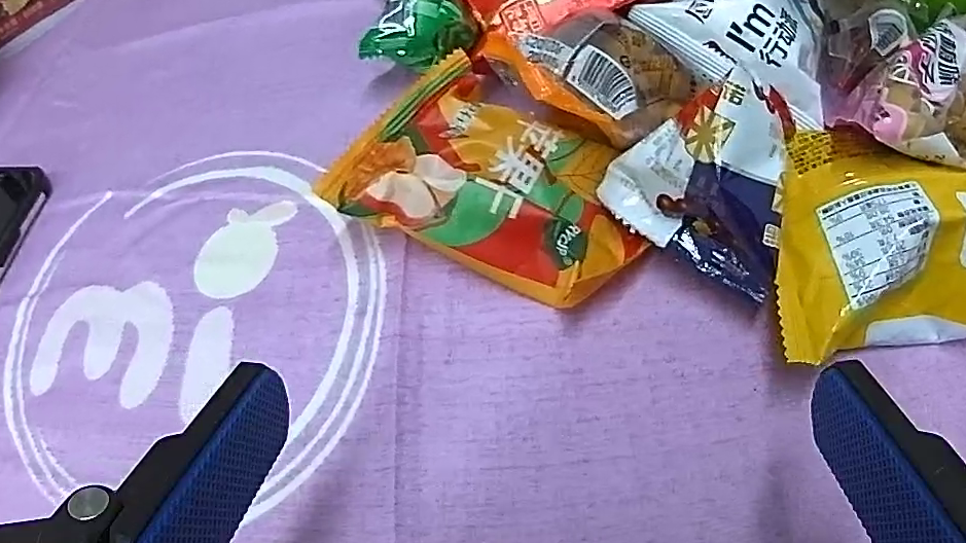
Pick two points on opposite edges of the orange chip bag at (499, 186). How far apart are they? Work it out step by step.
Actual size ≈ 5.1 cm
Endpoints: (453, 259), (541, 122)
Size in pixels = √((541 - 453)² + (259 - 122)²) = 163 px
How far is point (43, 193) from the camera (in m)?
0.213
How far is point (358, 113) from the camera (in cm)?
24.2
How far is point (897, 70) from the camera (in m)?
0.169
